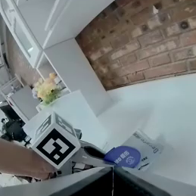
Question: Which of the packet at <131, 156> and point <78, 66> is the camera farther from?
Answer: Point <78, 66>

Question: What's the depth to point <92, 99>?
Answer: 75.4 centimetres

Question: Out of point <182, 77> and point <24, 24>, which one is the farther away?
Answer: Point <24, 24>

